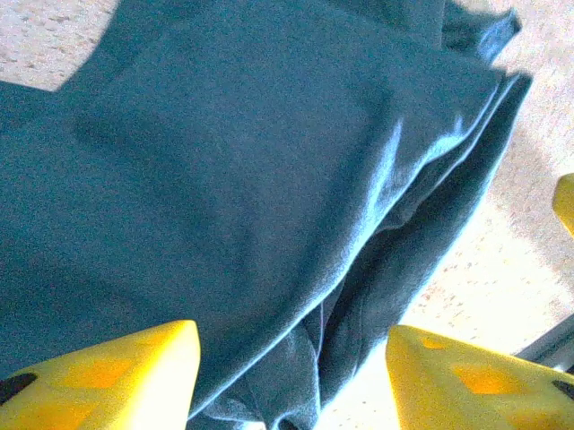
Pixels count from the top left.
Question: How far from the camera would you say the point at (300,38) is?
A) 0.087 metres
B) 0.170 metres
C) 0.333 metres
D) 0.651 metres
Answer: B

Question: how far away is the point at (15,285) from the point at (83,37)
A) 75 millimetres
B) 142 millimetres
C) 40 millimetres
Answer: B

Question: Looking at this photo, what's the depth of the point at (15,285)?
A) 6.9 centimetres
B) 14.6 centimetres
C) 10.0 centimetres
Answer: B

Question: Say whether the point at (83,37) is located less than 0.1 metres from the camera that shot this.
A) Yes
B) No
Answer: B

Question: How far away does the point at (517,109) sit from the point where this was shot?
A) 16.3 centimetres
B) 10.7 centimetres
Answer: A

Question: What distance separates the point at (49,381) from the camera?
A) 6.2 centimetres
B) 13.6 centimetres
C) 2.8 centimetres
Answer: A

